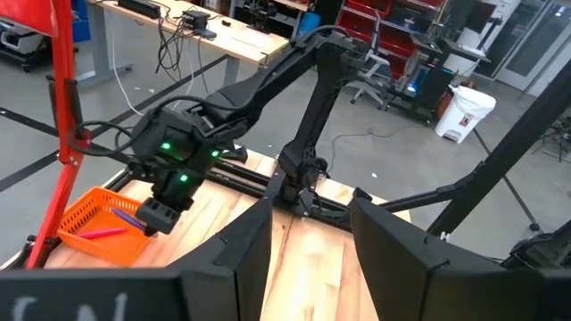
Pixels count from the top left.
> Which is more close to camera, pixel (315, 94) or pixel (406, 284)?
pixel (406, 284)
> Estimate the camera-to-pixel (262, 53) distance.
about 1.9 m
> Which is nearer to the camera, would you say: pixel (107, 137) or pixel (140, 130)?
pixel (140, 130)
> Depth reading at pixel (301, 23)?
about 4.2 m
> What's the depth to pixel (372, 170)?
about 2.7 m
